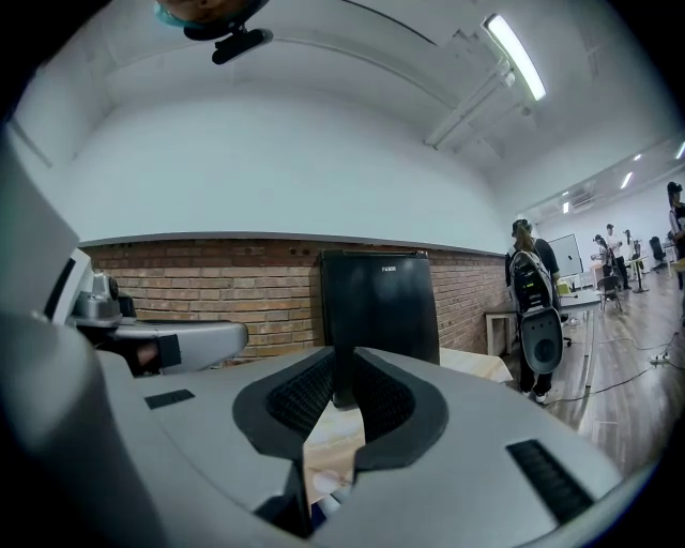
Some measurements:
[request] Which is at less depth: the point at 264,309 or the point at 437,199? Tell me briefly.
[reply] Should be the point at 264,309.
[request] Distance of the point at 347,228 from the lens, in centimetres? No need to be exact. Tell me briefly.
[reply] It's 90 centimetres away.
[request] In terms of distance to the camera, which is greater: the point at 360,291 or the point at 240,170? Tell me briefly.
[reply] My answer is the point at 240,170.
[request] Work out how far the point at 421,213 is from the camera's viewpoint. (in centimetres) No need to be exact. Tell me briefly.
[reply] Around 117 centimetres.
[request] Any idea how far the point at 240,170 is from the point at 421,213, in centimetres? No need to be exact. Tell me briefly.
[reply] Roughly 127 centimetres in a straight line.
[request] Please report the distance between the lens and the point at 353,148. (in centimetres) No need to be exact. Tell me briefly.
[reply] Depth: 108 centimetres.
